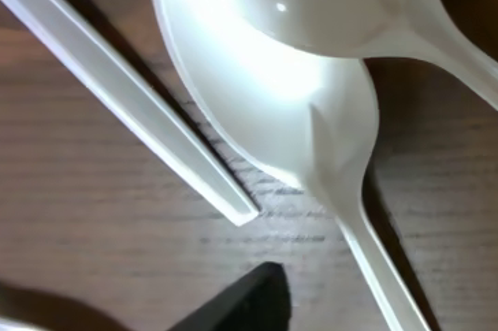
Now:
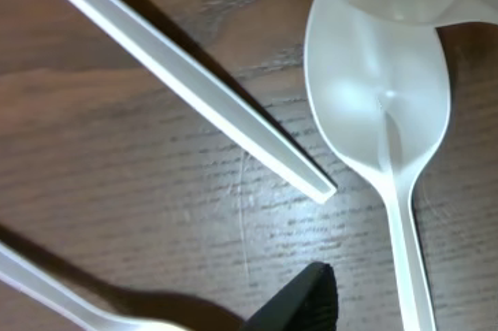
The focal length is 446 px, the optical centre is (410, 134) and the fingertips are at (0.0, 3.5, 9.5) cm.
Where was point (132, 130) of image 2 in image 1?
[19, 104]
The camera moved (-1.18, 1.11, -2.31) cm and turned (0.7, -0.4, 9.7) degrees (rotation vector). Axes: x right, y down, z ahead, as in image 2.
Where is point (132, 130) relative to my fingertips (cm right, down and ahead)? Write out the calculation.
Match in image 1: (19, 104)
Lens distortion: small
Without the rotation = (19, 104) rotated by (-0.7, 0.4, -9.7) degrees = (25, 175)
Shift in x = 25 - 132 = -107 px
Pixels from centre = 25 - 410 = -385 px
Depth = (focal length * move right - pixels from centre * move ahead) / shift = (446 * (-1.18) - (-385) * (-2.31)) / (-107) = (-526.28 - 889.35) / (-107) = -1415.63 / (-107) = 13.2 cm
Right of the camera = (x - centre x) * depth / focal length = (132 - 410) * 13.2 / 446 = -8.2 cm
Down from the camera = (y - centre y) * depth / focal length = (130 - 134) * 13.2 / 446 = -0.1 cm
From the fingertips = (right, down, depth) - fingertips = (-8.2, -0.1, 13.2) - (0.0, 3.5, 9.5) = (-8.2, -3.6, 3.7) cm
Would closing now pinch that exact spot? no
